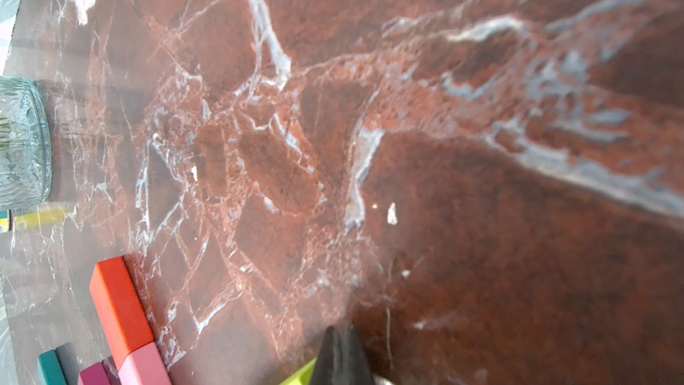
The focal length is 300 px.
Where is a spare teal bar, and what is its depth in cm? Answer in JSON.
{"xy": [51, 375], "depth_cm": 33.4}
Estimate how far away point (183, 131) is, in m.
0.146
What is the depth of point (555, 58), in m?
0.061
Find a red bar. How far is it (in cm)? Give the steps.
Location: (119, 306)
Edge pixels: (102, 262), (135, 350)
Apparent size = sqrt((135 - 102)^2 + (350 - 262)^2) = 94 px
Physical size ≈ 5.8 cm
Distance from the camera = focal length * physical size / apparent size = 300 * 5.8 / 94 = 18.5 cm
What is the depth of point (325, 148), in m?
0.097
